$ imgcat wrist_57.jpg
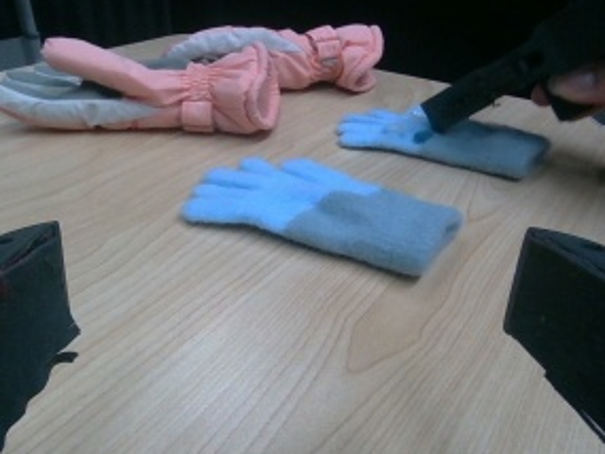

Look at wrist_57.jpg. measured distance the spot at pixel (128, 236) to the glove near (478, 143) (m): 0.228
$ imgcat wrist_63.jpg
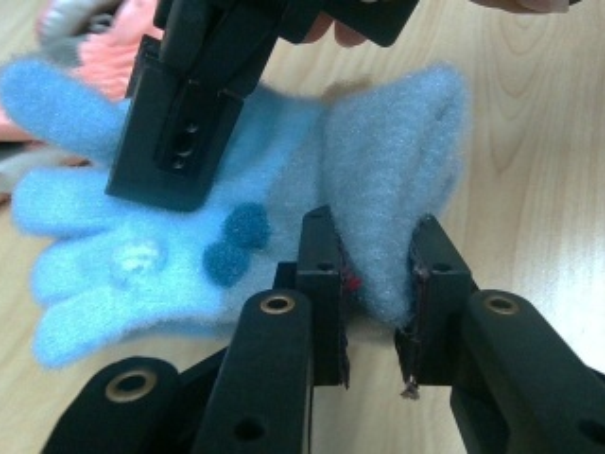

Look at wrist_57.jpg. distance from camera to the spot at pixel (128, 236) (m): 0.221
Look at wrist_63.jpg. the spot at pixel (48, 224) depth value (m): 0.122
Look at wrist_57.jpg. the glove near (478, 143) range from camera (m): 0.315
